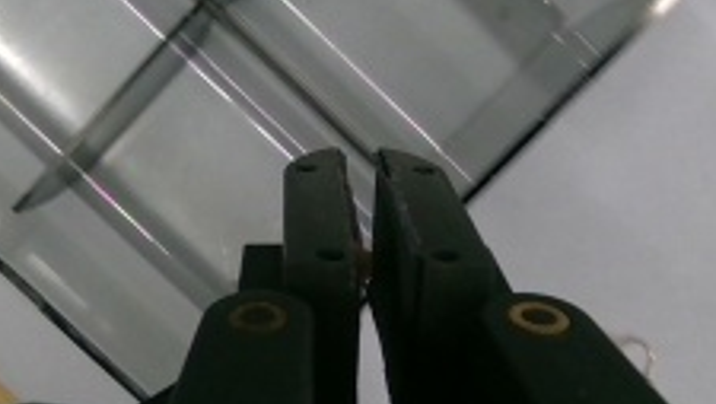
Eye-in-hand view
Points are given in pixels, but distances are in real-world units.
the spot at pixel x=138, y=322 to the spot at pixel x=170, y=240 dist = 0.9 in
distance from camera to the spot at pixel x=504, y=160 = 4.8 in
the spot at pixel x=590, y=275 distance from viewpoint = 6.7 in
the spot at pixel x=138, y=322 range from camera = 6.6 in
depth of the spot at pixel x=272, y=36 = 6.2 in
